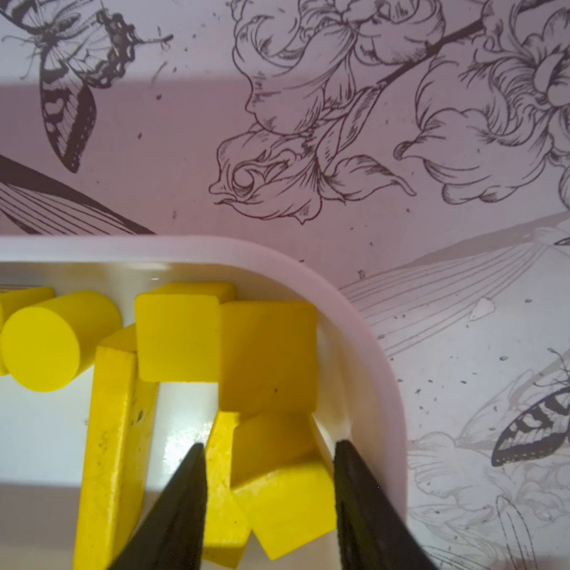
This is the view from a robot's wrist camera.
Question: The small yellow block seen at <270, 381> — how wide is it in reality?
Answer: roughly 2.8 cm

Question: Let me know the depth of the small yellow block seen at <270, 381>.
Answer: roughly 9.7 cm

